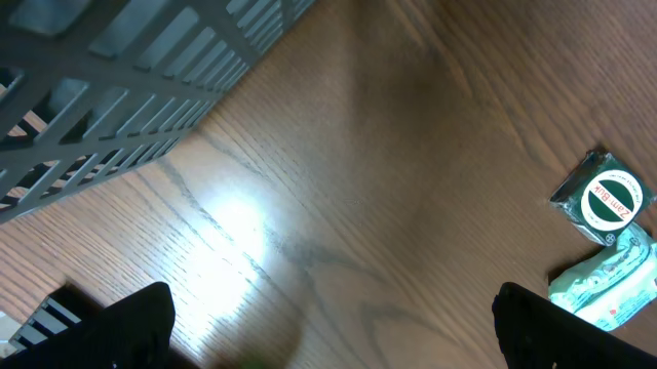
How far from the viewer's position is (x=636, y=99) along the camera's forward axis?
0.310 meters

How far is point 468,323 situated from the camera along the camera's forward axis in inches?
13.19

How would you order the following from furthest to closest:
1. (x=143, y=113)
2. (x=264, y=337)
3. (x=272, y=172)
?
(x=264, y=337), (x=272, y=172), (x=143, y=113)

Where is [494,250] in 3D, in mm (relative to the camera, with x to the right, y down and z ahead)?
(160, 64, 325)

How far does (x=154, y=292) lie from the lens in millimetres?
87

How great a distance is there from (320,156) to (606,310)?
0.980ft

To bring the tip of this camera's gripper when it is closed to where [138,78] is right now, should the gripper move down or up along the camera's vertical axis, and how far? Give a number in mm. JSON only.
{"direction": "up", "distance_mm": 75}

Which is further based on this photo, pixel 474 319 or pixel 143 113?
pixel 474 319

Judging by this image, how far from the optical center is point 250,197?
0.305 m

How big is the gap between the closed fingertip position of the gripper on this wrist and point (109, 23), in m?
0.098

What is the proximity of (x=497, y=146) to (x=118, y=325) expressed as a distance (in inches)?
12.55

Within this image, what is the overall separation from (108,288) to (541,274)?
42.2 centimetres

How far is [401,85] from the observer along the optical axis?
0.297 meters

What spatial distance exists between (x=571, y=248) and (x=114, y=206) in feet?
1.440

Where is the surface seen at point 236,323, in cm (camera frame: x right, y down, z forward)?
(-9.2, 13.4, 32.3)

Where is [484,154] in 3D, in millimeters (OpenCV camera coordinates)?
(143, -29, 310)

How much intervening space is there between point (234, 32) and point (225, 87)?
9.0cm

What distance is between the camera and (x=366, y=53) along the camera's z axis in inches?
11.48

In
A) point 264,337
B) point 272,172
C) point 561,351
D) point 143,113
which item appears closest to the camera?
point 561,351

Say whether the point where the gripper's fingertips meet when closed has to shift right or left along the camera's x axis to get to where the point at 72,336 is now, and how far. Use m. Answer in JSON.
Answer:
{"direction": "left", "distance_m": 0.049}

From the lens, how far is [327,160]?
0.304 m

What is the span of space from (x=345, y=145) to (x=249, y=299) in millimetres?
174

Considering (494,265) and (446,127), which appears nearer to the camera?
(446,127)

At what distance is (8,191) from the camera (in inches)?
4.66

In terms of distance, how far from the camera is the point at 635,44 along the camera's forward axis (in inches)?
11.90

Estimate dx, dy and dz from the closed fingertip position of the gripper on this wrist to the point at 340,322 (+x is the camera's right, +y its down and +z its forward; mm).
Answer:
(10, 102, 233)

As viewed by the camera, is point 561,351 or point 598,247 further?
point 598,247
